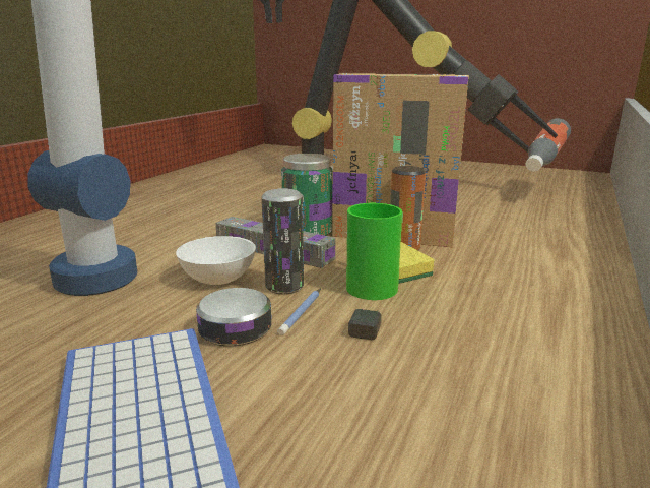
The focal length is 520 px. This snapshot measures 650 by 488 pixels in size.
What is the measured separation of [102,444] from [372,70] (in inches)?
54.24

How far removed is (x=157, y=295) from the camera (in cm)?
69.2

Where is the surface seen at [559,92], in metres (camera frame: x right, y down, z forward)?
(0.620, -0.402, 1.373)

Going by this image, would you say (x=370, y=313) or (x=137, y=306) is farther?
(x=137, y=306)

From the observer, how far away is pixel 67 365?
20.22 inches

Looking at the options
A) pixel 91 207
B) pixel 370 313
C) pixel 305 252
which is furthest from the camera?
pixel 305 252

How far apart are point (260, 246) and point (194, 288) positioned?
0.15 meters

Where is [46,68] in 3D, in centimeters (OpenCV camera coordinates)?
(-33.3, -20.9, 61.9)

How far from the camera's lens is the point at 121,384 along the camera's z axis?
1.572 ft

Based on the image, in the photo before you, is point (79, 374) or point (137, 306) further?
point (137, 306)

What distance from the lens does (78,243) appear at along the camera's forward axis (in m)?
0.68

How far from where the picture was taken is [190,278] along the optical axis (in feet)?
2.44

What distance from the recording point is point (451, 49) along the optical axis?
3.546ft

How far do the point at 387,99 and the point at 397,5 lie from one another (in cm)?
38.1

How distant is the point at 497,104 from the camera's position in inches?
41.81

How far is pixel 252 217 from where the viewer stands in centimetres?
101.6

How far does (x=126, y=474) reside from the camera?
0.38m

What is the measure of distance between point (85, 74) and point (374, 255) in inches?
16.52

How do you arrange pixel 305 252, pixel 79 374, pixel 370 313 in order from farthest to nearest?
pixel 305 252, pixel 370 313, pixel 79 374

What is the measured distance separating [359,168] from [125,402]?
0.53 m

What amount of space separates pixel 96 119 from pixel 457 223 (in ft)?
2.10

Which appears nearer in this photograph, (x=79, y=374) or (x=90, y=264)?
(x=79, y=374)

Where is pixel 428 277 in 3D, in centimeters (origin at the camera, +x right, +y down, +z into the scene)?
(14.9, 4.8, 74.9)
